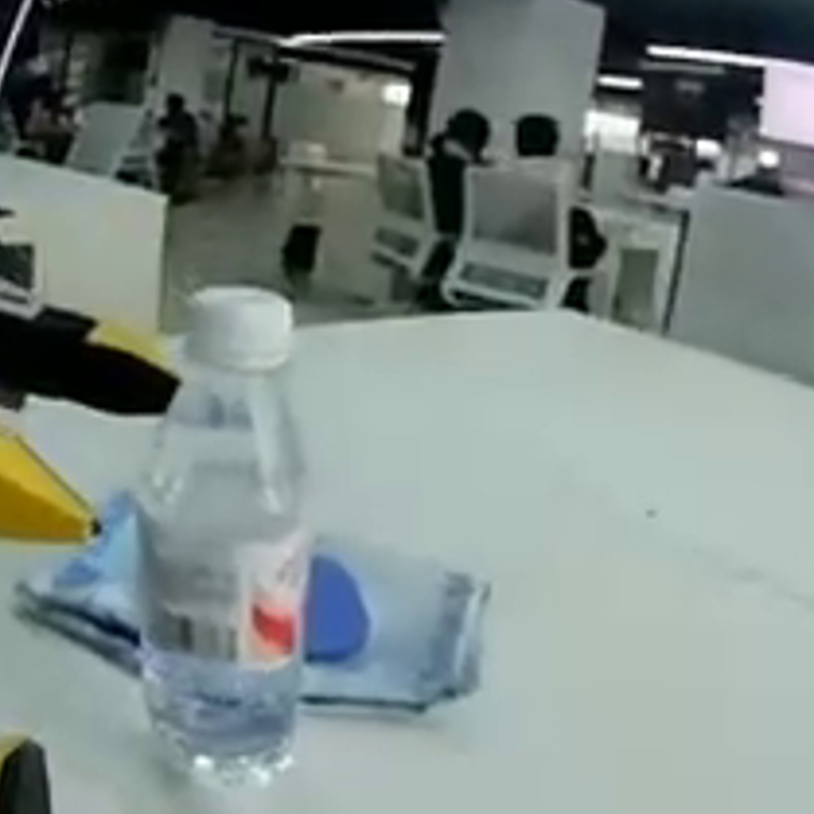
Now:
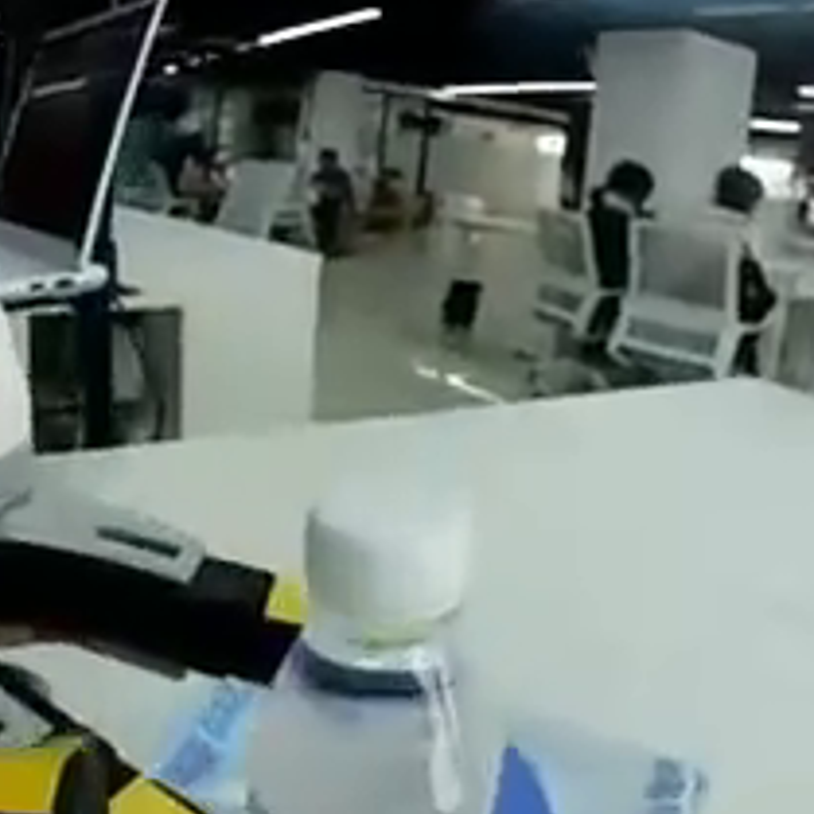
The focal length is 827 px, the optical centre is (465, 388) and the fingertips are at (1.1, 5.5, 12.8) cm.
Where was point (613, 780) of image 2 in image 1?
[416, 586]
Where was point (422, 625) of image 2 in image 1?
[253, 369]
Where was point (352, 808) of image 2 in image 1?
[191, 502]
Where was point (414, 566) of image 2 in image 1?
[244, 323]
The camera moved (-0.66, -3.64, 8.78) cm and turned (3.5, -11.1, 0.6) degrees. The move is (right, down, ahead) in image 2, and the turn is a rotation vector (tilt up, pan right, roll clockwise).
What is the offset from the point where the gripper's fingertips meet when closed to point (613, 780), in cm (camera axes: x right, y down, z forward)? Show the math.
Same point in image 1: (416, 586)
Lens distortion: too large to triangulate
Estimated depth ≈ 30.7 cm
Right of the camera ≈ 6.1 cm
Down from the camera ≈ 16.0 cm
From the fingertips = (right, down, depth) − fingertips = (6.1, 16.0, 30.7) − (1.1, 5.5, 12.8) = (5.0, 10.5, 17.9) cm
Between the fingers? no
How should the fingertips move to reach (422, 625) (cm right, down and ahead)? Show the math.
Same point in image 1: (253, 369)
Lens distortion: small
With the camera's turn undone = (253, 369) rotated by (-3.5, 11.1, -0.6) degrees = (418, 421)
Shift in y = 421 − 625 = -204 px
Pixels from centre = 421 − 388 = 33 px
Depth = (focal length × move down − pixels from centre × move ahead) / shift = (827 × (-3.64) − 33 × 8.78) / (-204) = (-3010.28 − 289.74) / (-204) = -3300.02 / (-204) = 16.2 cm
Right of the camera ≈ -0.9 cm
Down from the camera ≈ 4.8 cm
From the fingertips = (right, down, depth) − fingertips = (-0.9, 4.8, 16.2) − (1.1, 5.5, 12.8) = (-2.0, -0.7, 3.4) cm
Between the fingers? no
